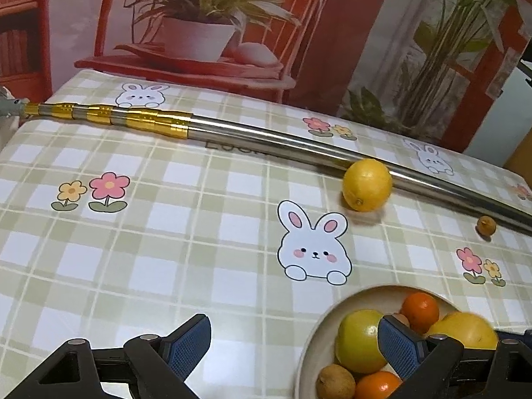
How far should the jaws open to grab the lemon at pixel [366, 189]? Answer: 54 millimeters
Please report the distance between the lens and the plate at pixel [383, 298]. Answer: 272 millimeters
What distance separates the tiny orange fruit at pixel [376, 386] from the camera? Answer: 200 millimeters
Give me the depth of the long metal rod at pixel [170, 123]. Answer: 342 millimeters
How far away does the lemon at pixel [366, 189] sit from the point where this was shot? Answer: 328 millimeters
